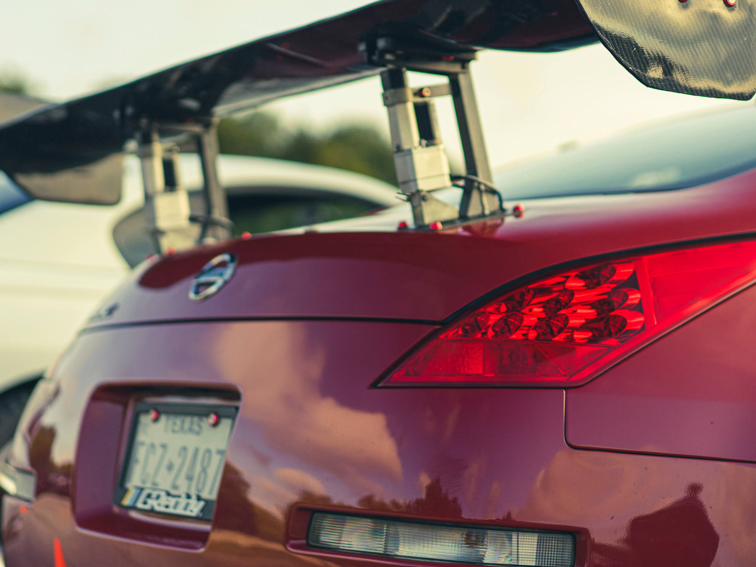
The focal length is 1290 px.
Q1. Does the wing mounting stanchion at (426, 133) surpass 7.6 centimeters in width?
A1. yes

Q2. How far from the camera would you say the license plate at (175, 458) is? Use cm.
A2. about 176.2 centimeters

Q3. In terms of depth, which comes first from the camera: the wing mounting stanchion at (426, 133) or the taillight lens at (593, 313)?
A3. the taillight lens

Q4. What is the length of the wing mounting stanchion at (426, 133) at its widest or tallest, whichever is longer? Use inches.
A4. about 11.0 inches

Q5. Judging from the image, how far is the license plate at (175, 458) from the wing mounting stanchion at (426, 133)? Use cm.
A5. about 58.2 centimeters

